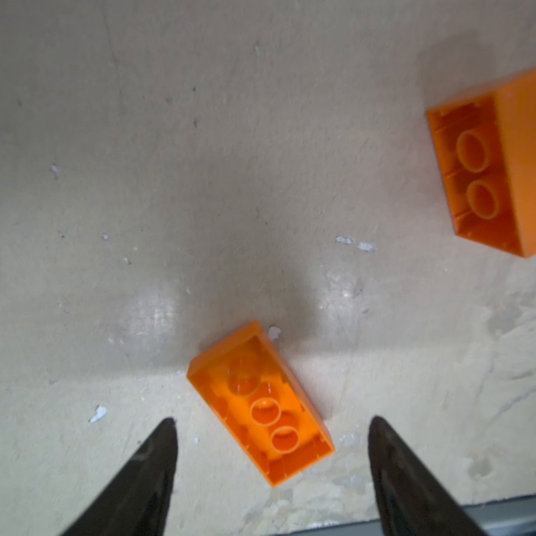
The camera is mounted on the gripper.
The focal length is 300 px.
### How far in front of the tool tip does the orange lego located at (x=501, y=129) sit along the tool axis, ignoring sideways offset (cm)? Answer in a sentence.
Looking down the gripper's axis, the fingertips are behind the orange lego located at (x=501, y=129) by 3.0cm.

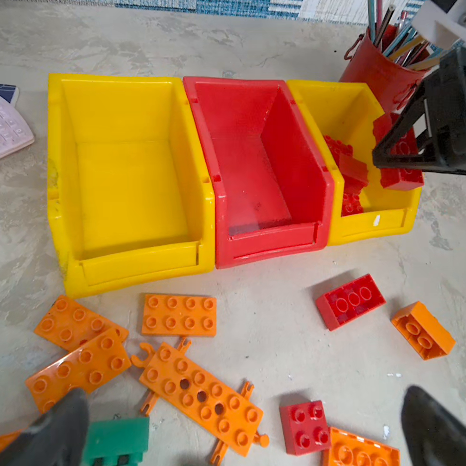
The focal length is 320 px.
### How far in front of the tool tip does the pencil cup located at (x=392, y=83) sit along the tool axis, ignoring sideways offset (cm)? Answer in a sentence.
Looking down the gripper's axis, the fingertips are behind the pencil cup located at (x=392, y=83) by 37.0cm.

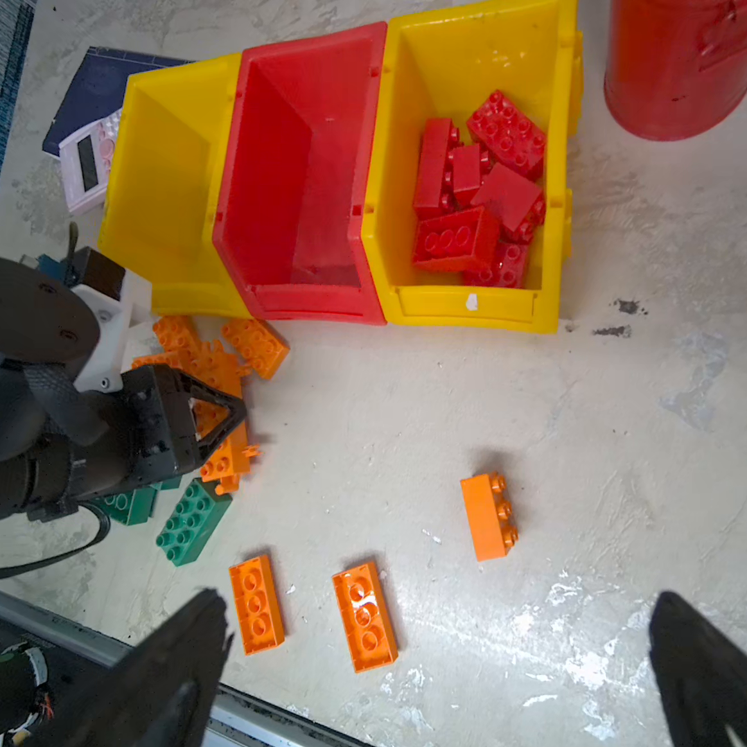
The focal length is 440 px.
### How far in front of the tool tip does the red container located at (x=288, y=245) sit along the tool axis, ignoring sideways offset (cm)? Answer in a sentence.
Looking down the gripper's axis, the fingertips are behind the red container located at (x=288, y=245) by 32.3cm.

